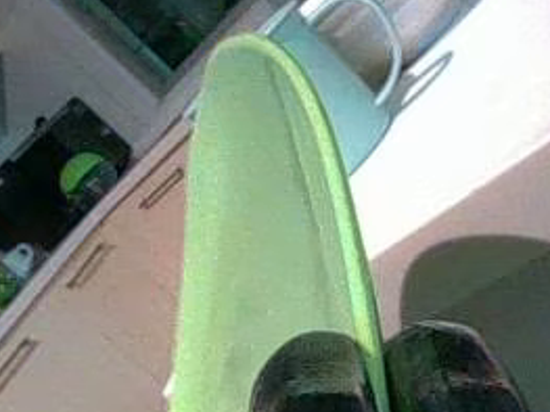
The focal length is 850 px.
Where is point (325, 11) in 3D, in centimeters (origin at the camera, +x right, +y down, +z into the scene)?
(2.8, -10.4, 47.1)

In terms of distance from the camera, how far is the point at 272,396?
7.8cm

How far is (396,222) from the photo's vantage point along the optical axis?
0.313 meters

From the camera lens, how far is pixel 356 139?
43.6cm

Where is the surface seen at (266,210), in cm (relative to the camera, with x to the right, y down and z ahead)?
(-0.2, 0.1, 19.6)

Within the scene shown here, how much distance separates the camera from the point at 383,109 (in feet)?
1.474

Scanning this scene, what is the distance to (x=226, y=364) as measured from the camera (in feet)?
0.740

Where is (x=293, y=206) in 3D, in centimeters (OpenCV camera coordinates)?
(0.4, 0.0, 18.4)

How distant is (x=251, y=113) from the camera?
20.4 cm

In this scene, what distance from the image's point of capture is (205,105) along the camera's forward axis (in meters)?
0.228

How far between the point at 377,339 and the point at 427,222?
20.1cm

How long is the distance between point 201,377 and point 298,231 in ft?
0.254

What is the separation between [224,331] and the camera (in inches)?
8.88

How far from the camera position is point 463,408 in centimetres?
7.2
